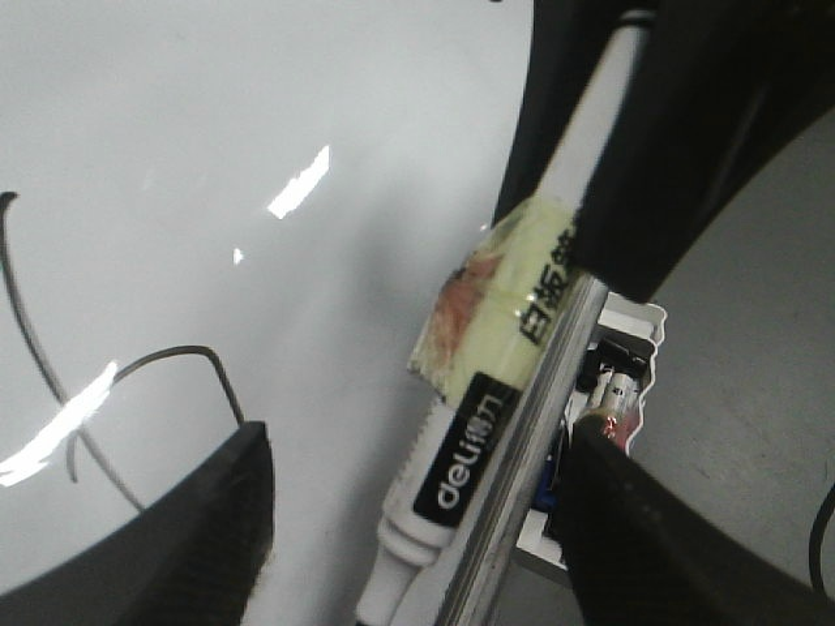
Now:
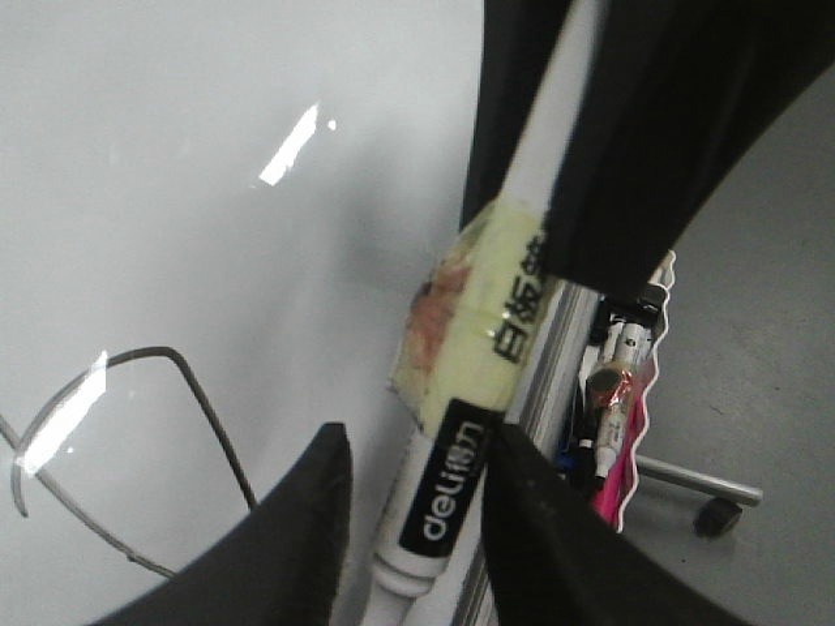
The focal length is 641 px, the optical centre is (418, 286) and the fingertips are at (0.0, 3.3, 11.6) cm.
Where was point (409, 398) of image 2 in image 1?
[432, 374]
